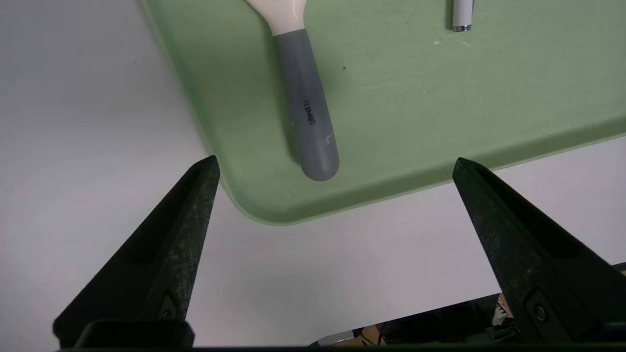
Estimate the camera's range to point (141, 70). (in cm)
Answer: 17.1 centimetres.
Estimate the real-world distance between point (427, 258) and the peeler located at (305, 104). (in cm)
Answer: 16.4 centimetres.
Tell me how far into the scene the peeler located at (305, 104) sits, measured from the camera. (in cm)
Answer: 16.5 centimetres.
Give me the depth of point (584, 262). (in cm)
Answer: 7.3 centimetres.
Measure how far point (584, 262) and point (149, 52) are from each other. (in cm)
Answer: 19.8 centimetres.
